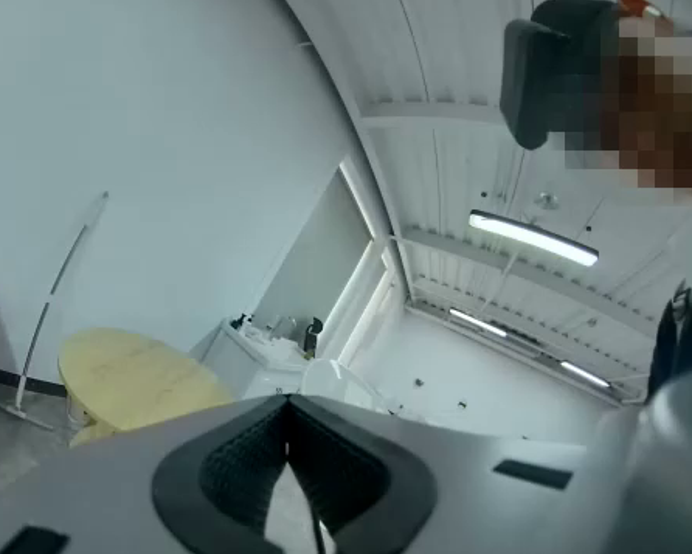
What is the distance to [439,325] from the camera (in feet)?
17.106

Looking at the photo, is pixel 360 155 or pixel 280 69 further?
pixel 360 155

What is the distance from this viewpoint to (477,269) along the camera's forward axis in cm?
342.7

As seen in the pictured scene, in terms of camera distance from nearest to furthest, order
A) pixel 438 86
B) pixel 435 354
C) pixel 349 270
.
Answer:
pixel 438 86
pixel 349 270
pixel 435 354

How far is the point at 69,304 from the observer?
1.894ft

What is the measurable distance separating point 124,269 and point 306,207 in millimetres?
1330

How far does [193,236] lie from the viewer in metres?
1.065

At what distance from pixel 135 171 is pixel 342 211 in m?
1.984

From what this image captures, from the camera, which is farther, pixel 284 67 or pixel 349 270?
pixel 349 270

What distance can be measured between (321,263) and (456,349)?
13.227ft

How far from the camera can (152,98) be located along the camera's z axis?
66.0 centimetres

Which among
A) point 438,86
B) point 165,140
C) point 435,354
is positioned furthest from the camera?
point 435,354

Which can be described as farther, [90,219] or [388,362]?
[388,362]

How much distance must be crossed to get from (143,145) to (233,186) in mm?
539

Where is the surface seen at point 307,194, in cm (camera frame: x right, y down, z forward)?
(-27.7, -64.3, 175.2)

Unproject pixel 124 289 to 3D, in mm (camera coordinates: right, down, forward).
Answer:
(-1053, 56, 811)

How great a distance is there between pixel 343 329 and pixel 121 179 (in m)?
3.077

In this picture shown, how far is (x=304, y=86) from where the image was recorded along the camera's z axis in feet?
4.500

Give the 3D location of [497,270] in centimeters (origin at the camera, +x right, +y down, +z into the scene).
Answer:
(197.3, -8.6, 294.7)

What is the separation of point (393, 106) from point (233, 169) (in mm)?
1347

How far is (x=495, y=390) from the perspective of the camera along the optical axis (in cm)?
440.5

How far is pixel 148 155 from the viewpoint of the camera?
0.740 meters

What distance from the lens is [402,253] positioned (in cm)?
374.6
